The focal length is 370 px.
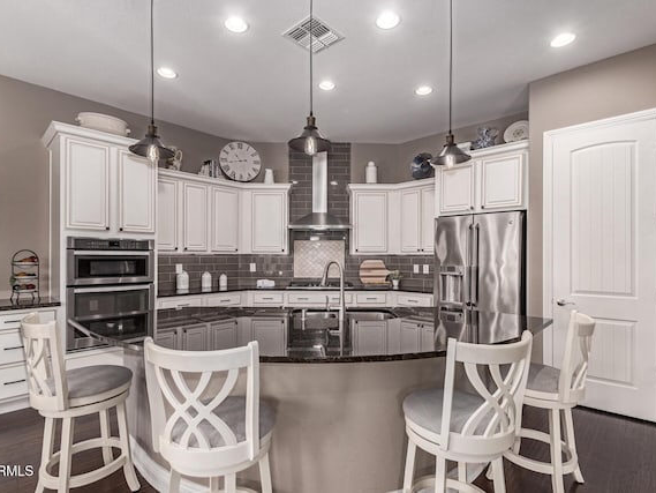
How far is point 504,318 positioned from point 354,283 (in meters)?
3.04

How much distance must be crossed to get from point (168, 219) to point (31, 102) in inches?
65.7

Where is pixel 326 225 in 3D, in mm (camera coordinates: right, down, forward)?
(-18, -281, 5001)

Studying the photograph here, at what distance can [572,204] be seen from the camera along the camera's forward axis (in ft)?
10.7

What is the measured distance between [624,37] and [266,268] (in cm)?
444

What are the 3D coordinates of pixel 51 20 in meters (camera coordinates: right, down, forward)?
(-1.94, -1.58, 2.55)

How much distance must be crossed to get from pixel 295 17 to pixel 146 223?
2.49 metres

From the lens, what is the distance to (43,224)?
3.60 meters

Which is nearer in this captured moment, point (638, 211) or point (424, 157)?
point (638, 211)

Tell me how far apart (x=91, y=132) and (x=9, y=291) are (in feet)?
5.50

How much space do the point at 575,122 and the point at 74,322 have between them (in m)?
4.06

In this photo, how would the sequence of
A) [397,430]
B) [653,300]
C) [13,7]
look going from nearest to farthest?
[397,430] → [13,7] → [653,300]

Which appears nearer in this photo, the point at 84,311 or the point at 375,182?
the point at 84,311

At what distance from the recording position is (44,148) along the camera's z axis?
3.61 metres

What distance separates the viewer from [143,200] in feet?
12.5

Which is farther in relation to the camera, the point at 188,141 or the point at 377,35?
the point at 188,141

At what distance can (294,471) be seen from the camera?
180cm

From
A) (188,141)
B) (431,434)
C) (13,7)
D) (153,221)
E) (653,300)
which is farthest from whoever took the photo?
(188,141)

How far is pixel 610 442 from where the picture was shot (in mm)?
2604

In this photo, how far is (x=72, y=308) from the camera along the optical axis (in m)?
3.28

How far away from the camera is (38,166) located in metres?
3.58

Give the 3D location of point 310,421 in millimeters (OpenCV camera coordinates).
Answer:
(-84, 845, 1785)

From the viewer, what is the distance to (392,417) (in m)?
1.83
